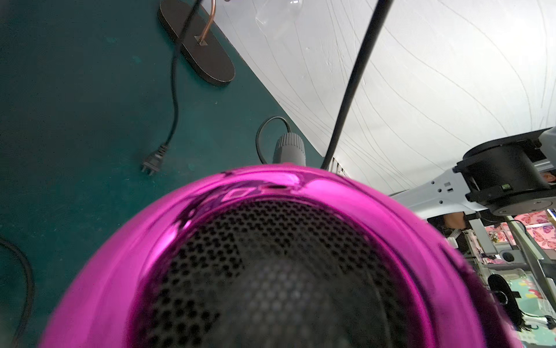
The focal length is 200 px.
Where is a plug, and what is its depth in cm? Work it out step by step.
Position in the image: (151, 164)
Edges: (148, 174), (158, 148)
Size in the image = √((158 - 148)² + (174 - 148)²) = 28 px
True size ≈ 4.5 cm
Distance = focal length · true size / size in the image = 200 · 4.5 / 28 = 32.1 cm
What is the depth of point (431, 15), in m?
0.456
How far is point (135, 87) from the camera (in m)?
0.346
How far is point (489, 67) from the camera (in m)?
0.472
